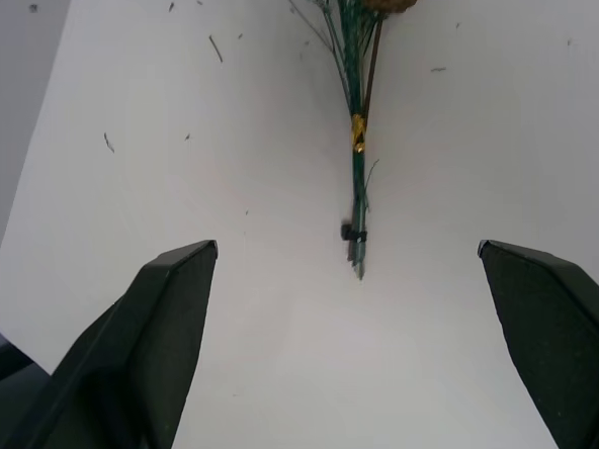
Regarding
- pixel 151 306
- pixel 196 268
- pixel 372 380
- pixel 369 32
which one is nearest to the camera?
pixel 151 306

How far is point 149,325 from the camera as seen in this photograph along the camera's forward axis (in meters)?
0.07

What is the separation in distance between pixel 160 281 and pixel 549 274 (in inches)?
2.87

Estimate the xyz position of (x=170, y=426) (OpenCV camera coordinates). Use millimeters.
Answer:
(-24, 37, 73)

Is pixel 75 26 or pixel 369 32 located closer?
pixel 369 32

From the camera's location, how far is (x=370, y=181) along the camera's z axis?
0.21 metres

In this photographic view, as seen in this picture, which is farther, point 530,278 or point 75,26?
point 75,26

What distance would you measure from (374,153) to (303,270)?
78mm

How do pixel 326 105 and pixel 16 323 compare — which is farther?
pixel 16 323

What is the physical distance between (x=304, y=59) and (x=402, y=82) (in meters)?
0.05

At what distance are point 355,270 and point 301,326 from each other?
51 millimetres

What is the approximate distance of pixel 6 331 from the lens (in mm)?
358

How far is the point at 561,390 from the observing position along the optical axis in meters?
0.07

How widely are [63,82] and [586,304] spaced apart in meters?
0.31

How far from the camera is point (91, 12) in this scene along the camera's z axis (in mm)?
251

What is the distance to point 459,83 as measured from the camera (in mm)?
181

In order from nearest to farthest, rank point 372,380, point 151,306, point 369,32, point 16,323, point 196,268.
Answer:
point 151,306, point 196,268, point 369,32, point 372,380, point 16,323

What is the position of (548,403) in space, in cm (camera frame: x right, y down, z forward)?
(4.8, 3.5, 7.5)

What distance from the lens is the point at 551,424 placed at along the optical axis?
0.07m

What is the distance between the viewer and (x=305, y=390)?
248 mm

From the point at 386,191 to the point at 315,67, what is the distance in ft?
0.24

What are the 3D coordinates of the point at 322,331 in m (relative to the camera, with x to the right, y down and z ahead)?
(0.013, 0.063, 0.235)

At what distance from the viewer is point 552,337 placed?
0.241 feet
